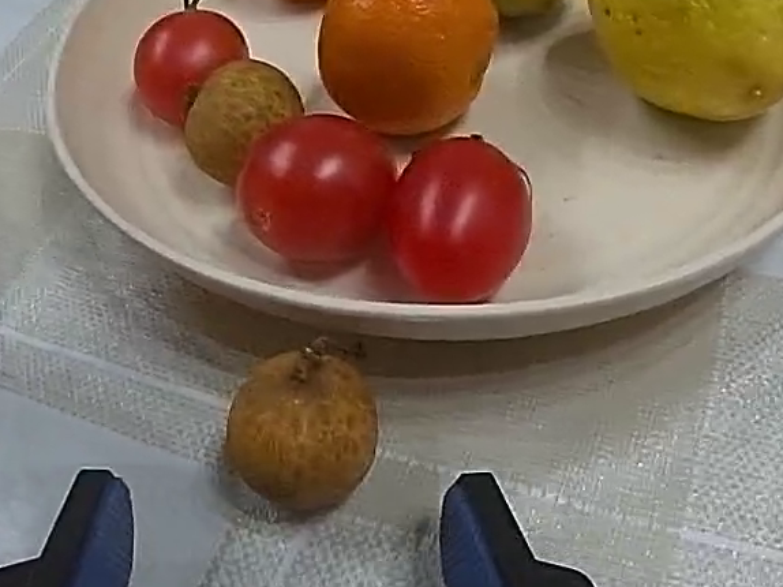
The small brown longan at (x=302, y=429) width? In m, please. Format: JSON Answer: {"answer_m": 0.025}
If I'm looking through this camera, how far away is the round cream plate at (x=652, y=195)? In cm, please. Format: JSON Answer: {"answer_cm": 16.8}
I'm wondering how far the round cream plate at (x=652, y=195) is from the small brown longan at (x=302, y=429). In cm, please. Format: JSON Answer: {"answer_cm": 9.6}
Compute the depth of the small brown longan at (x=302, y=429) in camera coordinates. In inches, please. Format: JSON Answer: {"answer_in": 5.1}
